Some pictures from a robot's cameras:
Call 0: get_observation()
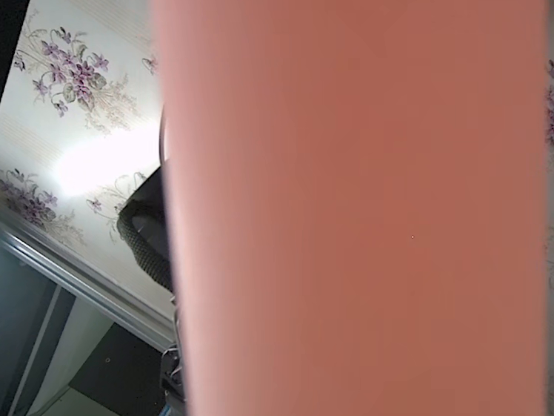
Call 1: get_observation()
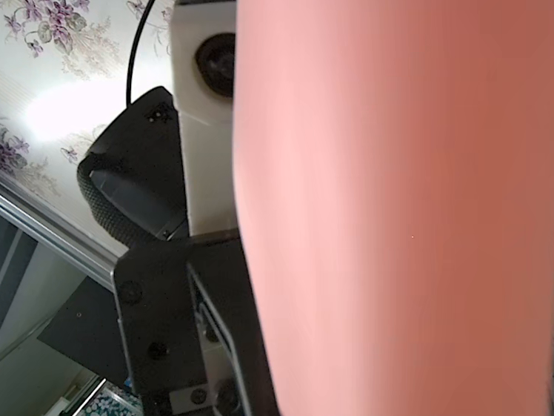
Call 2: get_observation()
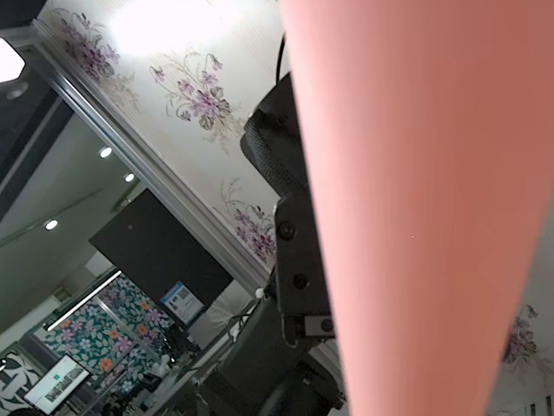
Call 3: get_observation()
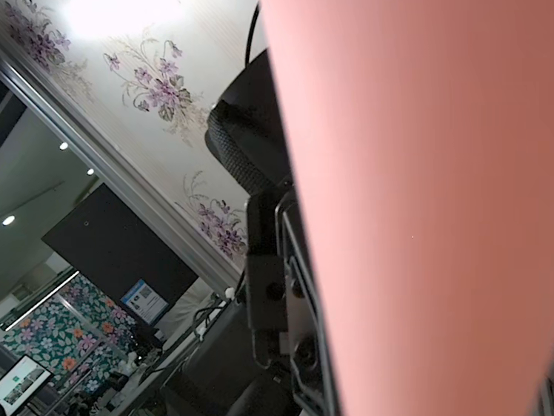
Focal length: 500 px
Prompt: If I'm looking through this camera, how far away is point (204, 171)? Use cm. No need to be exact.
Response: Somewhere near 79 centimetres.

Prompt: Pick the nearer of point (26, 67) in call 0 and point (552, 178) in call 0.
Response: Point (552, 178) in call 0 sits closer.

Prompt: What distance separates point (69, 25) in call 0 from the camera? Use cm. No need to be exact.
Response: It's about 75 centimetres away.

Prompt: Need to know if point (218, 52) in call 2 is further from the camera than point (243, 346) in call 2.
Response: yes

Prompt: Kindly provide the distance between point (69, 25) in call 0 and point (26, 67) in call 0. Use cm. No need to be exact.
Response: approx 10 centimetres

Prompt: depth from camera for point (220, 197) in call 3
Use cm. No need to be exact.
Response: About 79 centimetres.

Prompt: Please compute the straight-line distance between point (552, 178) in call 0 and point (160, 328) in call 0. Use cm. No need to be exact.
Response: My estimate is 63 centimetres.

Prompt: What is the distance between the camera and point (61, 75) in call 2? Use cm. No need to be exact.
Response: Roughly 83 centimetres from the viewpoint.

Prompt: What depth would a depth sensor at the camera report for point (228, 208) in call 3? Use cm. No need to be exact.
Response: It's 80 centimetres away.

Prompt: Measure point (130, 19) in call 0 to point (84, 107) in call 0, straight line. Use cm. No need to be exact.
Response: Around 15 centimetres, point to point.

